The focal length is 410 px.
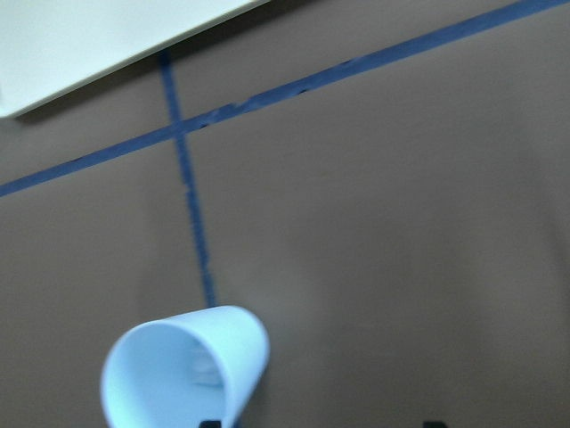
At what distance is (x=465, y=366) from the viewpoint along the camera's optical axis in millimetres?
247

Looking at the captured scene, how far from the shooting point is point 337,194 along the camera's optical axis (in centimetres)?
26.9

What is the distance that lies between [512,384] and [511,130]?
148 mm

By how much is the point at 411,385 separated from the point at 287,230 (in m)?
0.125

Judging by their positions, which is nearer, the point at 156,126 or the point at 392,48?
the point at 392,48

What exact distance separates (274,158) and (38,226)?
0.699ft

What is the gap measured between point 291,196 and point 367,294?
8.1 cm

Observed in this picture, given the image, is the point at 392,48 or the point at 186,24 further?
the point at 186,24

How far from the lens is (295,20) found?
27.7 cm

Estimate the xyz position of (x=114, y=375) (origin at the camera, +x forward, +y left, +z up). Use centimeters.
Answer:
(22.7, 9.5, -9.0)

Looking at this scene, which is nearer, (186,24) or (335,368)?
(335,368)

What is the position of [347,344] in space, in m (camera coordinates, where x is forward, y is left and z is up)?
(0.268, -0.040, -0.086)

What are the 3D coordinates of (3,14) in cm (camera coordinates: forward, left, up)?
(35.1, 24.3, 17.0)

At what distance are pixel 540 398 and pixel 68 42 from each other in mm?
414

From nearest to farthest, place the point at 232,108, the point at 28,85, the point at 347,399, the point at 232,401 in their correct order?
the point at 232,401, the point at 347,399, the point at 232,108, the point at 28,85

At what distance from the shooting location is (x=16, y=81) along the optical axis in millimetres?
347

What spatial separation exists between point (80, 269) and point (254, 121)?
7.28 inches

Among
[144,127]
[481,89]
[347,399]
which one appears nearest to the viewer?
[481,89]

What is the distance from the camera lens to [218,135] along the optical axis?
0.294 m

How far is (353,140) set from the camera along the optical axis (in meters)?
0.266

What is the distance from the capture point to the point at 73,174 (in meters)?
0.332

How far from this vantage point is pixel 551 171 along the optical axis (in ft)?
0.765

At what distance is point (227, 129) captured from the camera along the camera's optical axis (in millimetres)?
292
